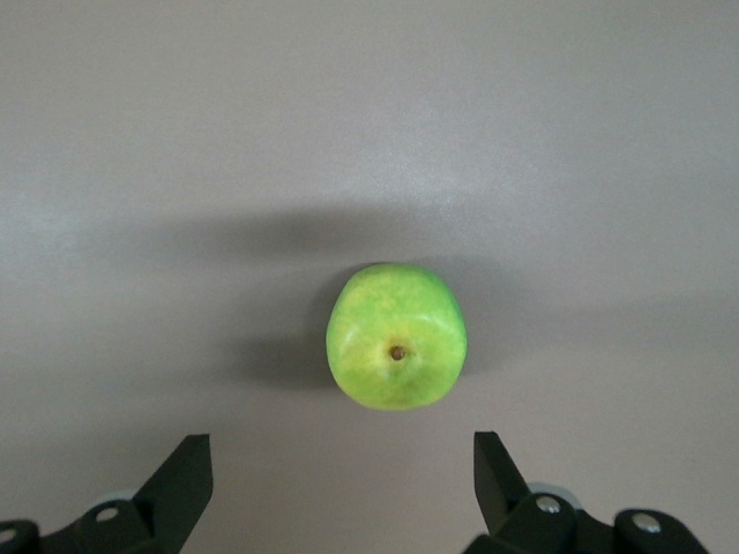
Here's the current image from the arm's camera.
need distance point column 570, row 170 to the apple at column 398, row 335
roughly 15 centimetres
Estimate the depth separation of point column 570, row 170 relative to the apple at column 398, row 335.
roughly 5 centimetres
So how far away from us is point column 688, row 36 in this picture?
roughly 26 centimetres
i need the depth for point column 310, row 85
roughly 27 centimetres
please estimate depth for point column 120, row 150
roughly 28 centimetres
